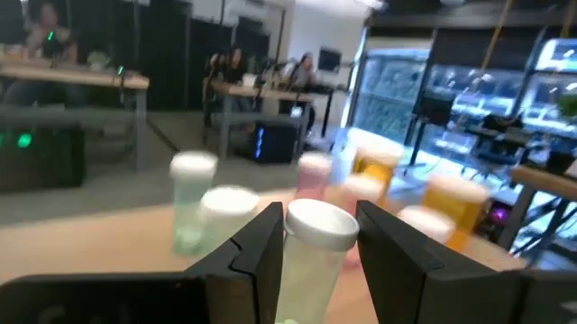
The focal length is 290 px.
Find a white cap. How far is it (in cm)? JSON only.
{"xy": [319, 223], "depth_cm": 9.3}
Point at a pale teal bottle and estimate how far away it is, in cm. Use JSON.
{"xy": [193, 165], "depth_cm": 17.8}
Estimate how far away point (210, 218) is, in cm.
13.6
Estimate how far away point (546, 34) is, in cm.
326.9
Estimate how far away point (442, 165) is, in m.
3.924
